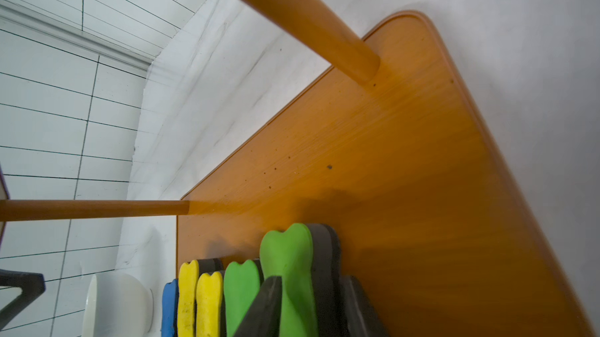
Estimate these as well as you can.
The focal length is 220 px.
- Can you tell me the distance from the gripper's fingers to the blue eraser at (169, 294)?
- About 17.2 centimeters.
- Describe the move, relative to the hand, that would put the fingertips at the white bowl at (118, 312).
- 23.8 centimeters left, 19.1 centimeters down and 10.3 centimeters forward.
